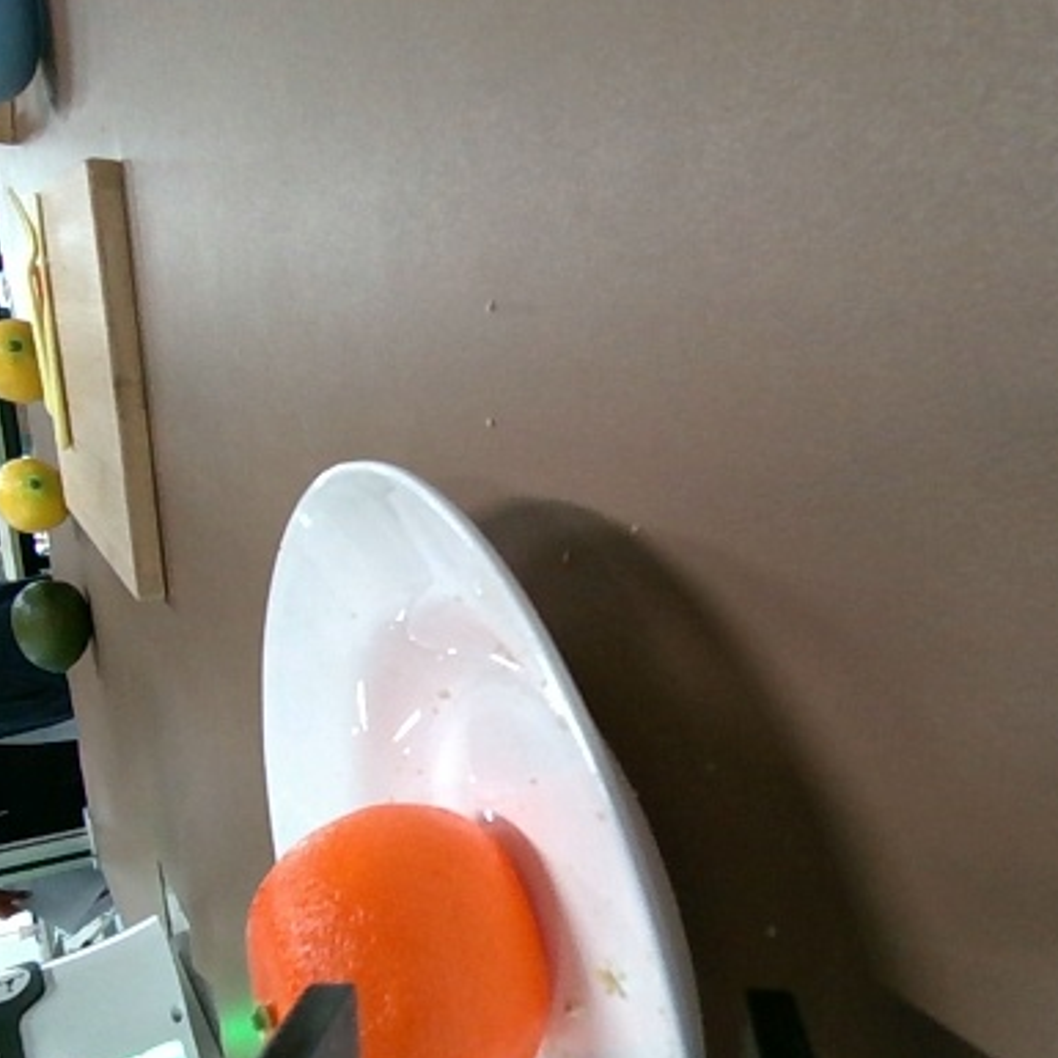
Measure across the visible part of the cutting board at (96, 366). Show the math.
Real span ≈ 23.5 cm
Endpoints: (77, 170), (117, 572)
Span in pixels = √((117 - 77)² + (572 - 170)²) = 404 px
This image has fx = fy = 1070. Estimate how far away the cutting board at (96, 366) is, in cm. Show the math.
Distance = focal length · real span / span in pixels = 1070 · 23.5 / 404 = 62.2 cm
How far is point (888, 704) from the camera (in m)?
0.148
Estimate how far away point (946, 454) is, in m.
0.133
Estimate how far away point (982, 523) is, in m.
0.130
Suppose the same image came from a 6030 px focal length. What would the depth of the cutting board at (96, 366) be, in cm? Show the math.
Distance = focal length · real span / span in pixels = 6030 · 23.5 / 404 = 350.8 cm
